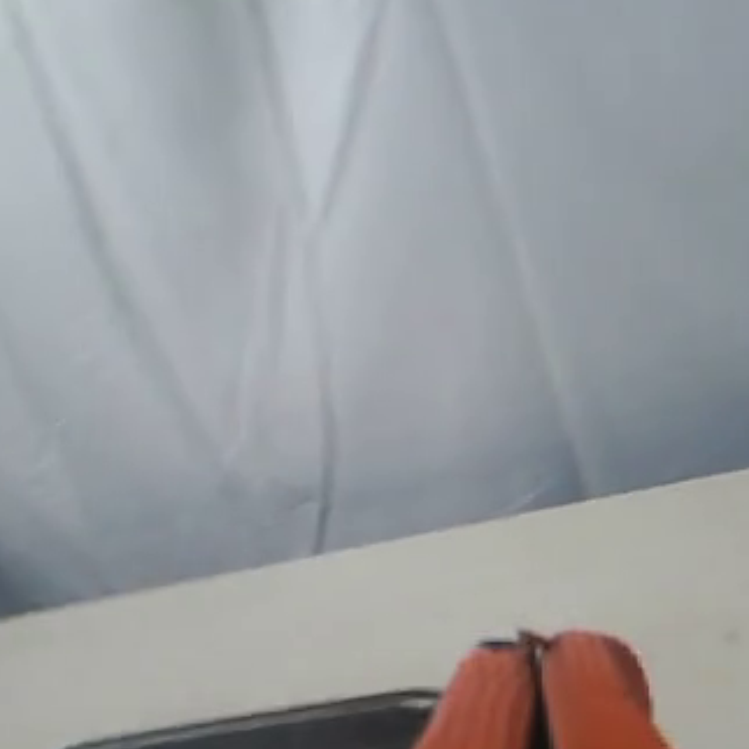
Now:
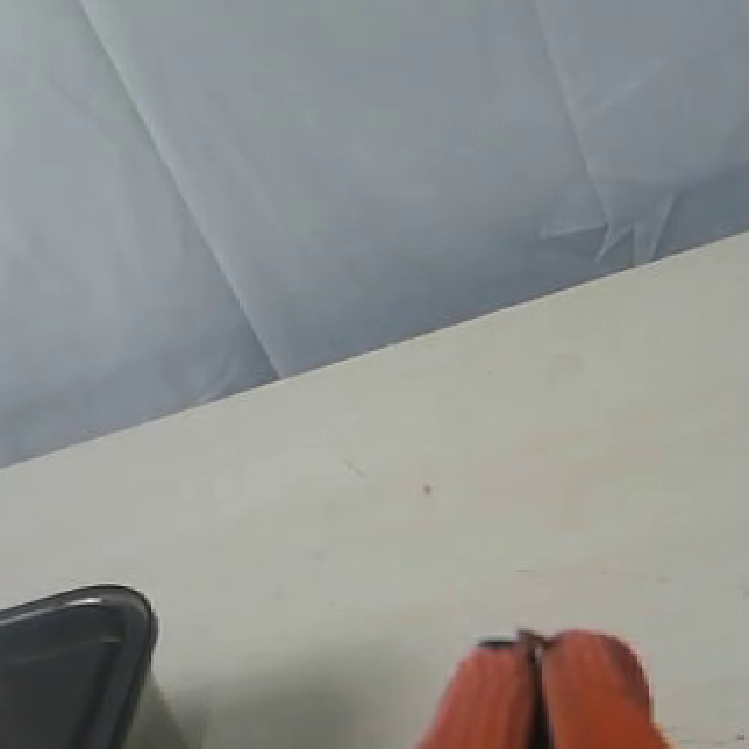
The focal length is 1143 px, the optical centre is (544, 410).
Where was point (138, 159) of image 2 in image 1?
[491, 281]
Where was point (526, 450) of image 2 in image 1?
out of view
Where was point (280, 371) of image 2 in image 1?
[592, 490]
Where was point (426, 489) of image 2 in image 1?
[732, 634]
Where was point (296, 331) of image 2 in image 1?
[611, 452]
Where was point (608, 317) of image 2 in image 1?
out of view
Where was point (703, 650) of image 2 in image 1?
out of view
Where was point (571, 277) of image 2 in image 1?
out of view
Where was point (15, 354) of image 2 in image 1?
[360, 445]
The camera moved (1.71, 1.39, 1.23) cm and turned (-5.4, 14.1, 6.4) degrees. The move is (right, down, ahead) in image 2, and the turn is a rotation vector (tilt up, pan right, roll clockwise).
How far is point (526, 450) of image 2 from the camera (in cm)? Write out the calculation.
Same point in image 1: out of view, so can't triangulate
Estimated depth: about 54.5 cm
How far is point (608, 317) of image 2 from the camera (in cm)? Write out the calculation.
Same point in image 1: out of view, so can't triangulate
Estimated depth: about 64.1 cm
